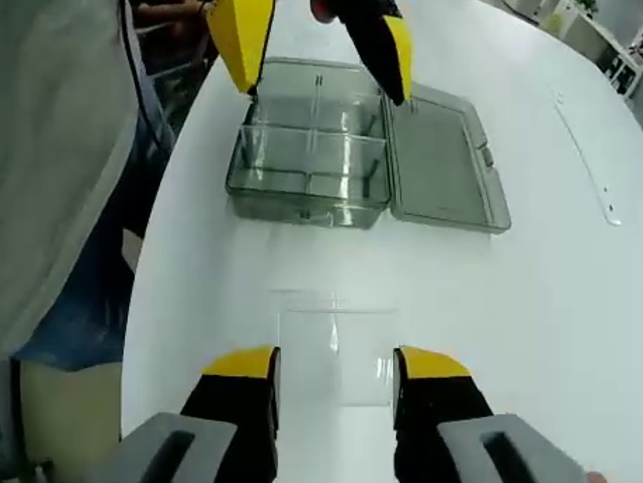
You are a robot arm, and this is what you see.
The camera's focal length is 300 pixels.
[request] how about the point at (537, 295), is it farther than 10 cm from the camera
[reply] yep
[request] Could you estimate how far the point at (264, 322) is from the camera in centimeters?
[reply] approx. 20.6 cm
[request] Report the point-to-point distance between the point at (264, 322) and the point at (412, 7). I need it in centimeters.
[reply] approx. 63.2 cm
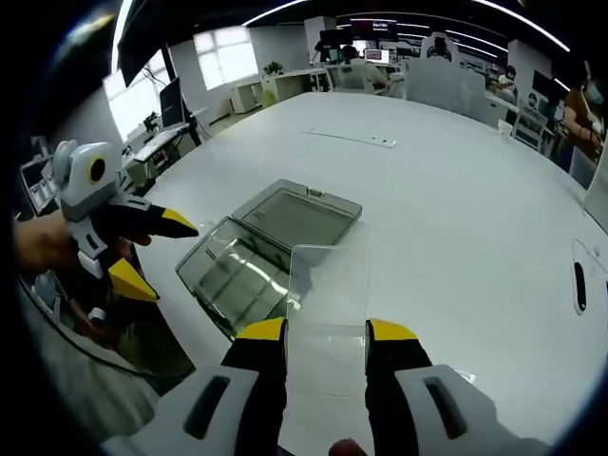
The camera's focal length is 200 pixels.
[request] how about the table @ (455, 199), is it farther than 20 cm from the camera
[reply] yep
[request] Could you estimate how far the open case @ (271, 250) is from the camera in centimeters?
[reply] approx. 26.0 cm
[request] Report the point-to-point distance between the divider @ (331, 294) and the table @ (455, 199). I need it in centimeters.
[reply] approx. 32.8 cm
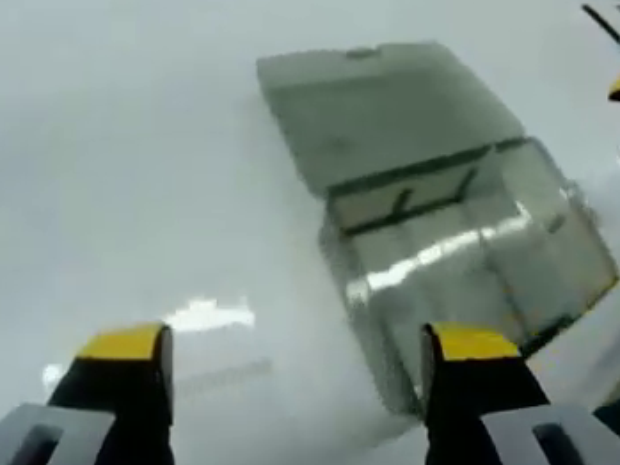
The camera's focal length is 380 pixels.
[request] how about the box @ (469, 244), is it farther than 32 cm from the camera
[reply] nope
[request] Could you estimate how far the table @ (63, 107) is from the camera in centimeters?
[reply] approx. 23.4 cm
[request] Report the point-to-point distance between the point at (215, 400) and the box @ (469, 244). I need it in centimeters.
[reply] approx. 17.7 cm
